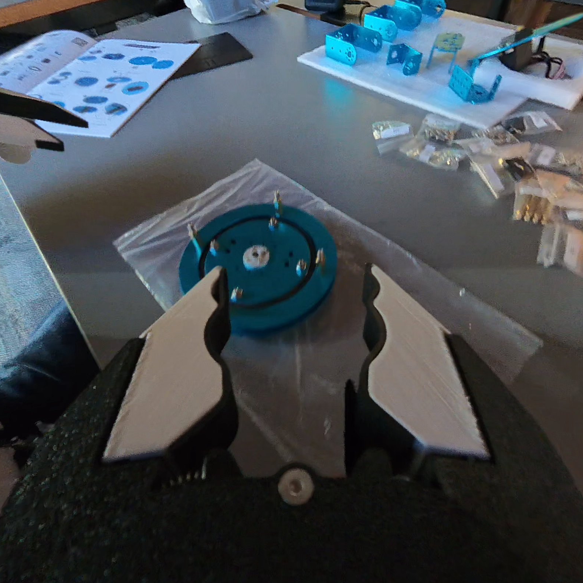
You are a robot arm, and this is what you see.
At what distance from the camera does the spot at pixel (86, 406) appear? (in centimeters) about 7.1 centimeters
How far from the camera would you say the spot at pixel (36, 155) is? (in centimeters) about 38.2 centimeters
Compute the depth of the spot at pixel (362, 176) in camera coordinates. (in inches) about 12.2 inches
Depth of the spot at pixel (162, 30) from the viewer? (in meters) about 0.597 meters
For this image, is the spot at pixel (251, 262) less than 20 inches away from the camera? yes
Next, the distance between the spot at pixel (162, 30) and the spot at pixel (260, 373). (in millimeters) about 724 millimeters
